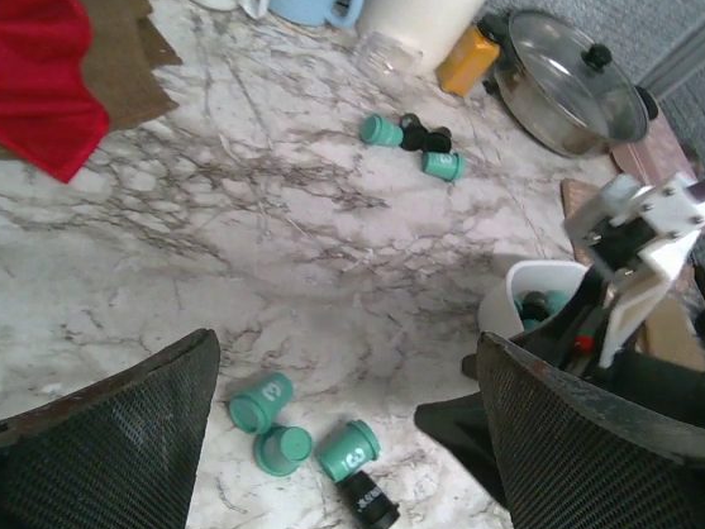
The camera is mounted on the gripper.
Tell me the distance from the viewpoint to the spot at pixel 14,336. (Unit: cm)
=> Maybe 33.2 cm.
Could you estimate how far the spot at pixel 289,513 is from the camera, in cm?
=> It's about 35.1 cm away.
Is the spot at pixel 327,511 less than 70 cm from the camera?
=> yes
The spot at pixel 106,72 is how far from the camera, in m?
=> 0.461 m from the camera.
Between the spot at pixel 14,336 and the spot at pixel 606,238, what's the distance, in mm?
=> 364 mm or so.
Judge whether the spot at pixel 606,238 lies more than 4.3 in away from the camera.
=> yes
